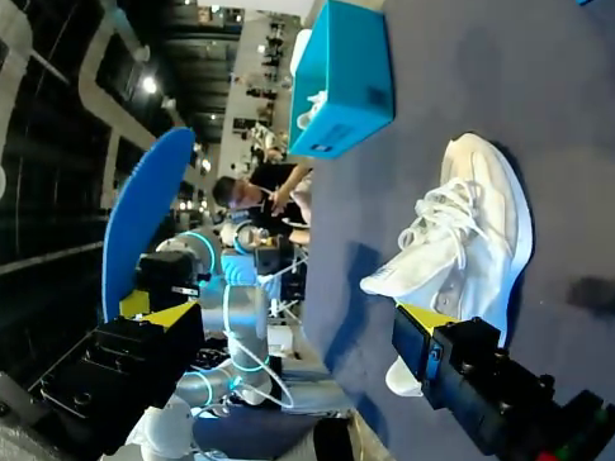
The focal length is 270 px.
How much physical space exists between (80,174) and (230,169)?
3983 mm

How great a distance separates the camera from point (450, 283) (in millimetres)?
197

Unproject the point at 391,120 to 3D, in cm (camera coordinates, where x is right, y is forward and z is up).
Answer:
(16.5, 47.0, 21.0)

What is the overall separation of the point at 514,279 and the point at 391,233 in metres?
0.28

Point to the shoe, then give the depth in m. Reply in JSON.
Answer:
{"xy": [466, 228], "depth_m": 0.206}

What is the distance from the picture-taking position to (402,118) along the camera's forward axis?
438 millimetres

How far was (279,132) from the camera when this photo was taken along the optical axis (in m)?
6.08

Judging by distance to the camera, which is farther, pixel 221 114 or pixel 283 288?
pixel 221 114

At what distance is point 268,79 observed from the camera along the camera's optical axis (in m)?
6.26

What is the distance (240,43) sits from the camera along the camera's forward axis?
18.470 ft

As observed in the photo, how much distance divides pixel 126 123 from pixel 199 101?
7.673ft

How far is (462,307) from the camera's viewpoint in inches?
7.66

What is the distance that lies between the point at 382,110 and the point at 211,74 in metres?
7.87

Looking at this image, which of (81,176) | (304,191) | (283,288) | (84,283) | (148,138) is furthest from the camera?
(148,138)

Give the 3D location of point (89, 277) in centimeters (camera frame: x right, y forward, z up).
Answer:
(-504.7, 462.7, -123.4)

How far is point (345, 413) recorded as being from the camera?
2.18m

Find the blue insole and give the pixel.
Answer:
(143, 217)

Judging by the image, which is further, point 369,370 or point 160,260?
point 369,370

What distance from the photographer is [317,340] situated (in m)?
0.87
